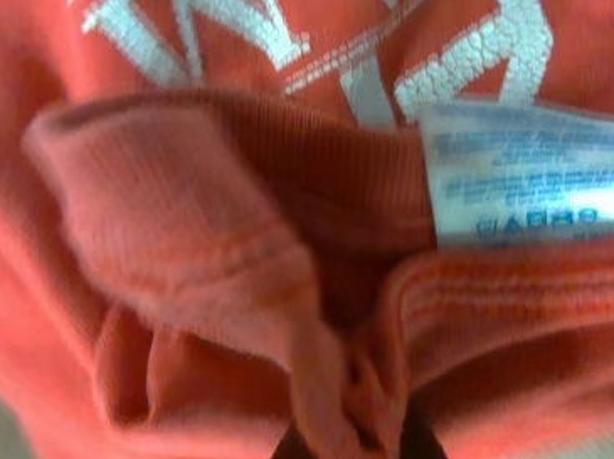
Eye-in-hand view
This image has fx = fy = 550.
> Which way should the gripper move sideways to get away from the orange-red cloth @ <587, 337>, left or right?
left
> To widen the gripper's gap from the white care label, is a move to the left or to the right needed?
left
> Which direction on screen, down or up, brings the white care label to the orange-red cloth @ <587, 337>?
down
